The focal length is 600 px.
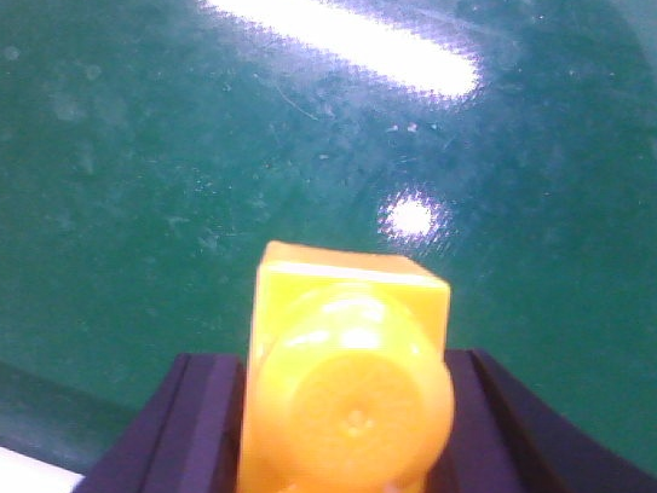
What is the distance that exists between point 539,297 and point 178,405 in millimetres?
247

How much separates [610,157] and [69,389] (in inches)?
11.71

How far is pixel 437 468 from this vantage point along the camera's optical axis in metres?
0.094

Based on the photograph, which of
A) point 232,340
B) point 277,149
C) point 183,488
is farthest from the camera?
point 277,149

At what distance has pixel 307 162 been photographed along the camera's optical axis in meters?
0.311

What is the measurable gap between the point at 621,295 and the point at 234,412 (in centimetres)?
26.7

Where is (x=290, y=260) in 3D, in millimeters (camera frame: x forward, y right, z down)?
(100, -6, 2)

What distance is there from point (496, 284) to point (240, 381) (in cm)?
22.2

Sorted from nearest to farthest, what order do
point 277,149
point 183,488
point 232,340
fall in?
point 183,488
point 232,340
point 277,149

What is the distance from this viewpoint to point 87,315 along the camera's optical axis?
0.281m

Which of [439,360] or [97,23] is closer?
[439,360]

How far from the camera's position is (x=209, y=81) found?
0.316m

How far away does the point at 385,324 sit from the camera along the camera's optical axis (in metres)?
0.084

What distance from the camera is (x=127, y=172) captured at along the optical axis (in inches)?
11.77

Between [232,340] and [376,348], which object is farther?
[232,340]

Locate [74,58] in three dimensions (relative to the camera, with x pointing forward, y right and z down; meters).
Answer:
(0.311, -0.131, -0.097)

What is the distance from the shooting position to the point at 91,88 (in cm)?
30.8

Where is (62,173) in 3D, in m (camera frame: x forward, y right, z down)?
(0.295, -0.130, -0.036)

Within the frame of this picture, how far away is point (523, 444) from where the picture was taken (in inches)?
3.38

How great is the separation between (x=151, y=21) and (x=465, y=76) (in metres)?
0.173

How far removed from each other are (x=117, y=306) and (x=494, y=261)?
186 millimetres

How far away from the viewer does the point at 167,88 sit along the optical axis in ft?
1.025

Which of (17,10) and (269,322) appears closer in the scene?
(269,322)
